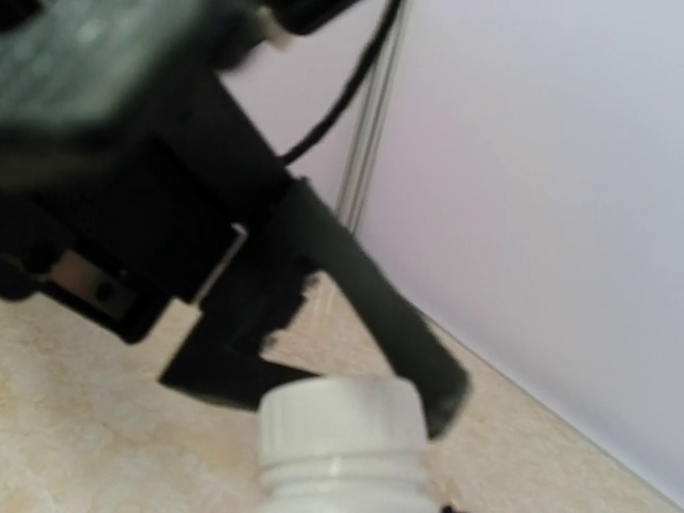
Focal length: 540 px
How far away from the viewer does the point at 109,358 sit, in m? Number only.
0.515
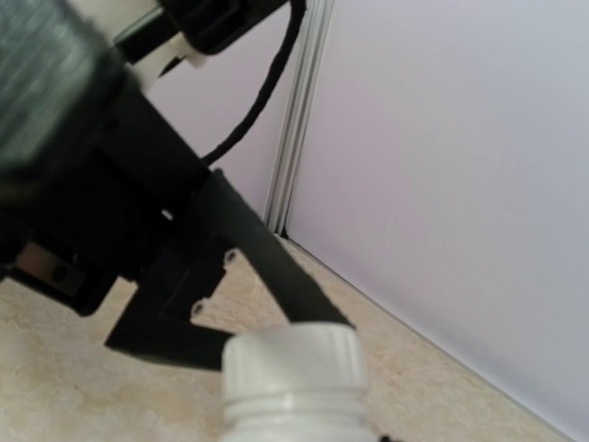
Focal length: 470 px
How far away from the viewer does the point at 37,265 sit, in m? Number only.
0.132
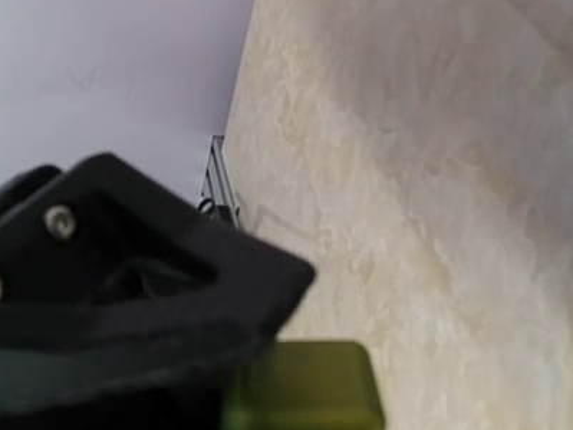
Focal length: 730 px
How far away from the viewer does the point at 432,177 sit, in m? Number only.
0.309
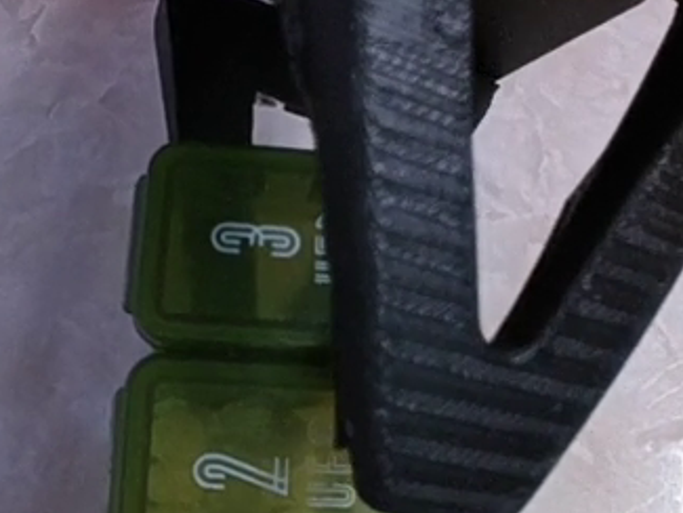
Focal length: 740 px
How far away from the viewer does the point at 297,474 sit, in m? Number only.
0.087
